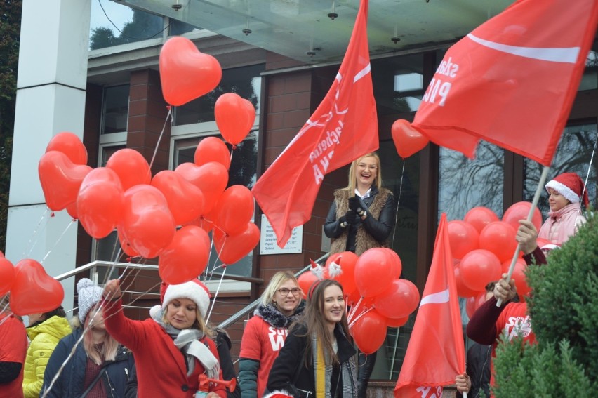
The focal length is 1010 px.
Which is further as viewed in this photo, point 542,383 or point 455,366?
point 455,366

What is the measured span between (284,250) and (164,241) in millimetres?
5855

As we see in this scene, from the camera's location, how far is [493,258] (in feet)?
24.7

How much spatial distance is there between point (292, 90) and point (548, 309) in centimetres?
793

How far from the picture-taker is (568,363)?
4.02 metres

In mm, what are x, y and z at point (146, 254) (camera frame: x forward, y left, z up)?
(5910, 892, -324)

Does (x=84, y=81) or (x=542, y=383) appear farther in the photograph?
(x=84, y=81)

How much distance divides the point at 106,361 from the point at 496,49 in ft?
11.5

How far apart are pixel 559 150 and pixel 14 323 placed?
582 cm

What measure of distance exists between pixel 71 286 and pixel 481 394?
6835 mm

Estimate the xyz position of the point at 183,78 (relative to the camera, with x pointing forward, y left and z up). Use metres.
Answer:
(7.17, 0.82, 0.85)

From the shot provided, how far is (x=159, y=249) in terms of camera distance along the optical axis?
5902mm

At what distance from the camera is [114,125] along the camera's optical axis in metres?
14.7

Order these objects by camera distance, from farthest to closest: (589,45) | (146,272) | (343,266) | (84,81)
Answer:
(146,272) → (84,81) → (343,266) → (589,45)

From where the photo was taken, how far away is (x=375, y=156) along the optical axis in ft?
29.4

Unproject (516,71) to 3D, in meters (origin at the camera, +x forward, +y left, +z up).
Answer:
(5.59, -1.20, 0.70)

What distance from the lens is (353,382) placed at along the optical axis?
640 cm

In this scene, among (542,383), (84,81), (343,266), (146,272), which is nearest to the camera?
(542,383)

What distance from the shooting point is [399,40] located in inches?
419

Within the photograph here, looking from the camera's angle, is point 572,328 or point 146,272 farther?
point 146,272

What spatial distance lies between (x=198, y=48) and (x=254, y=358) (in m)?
6.52

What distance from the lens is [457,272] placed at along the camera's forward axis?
7805mm

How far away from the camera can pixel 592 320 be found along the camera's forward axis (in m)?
4.06
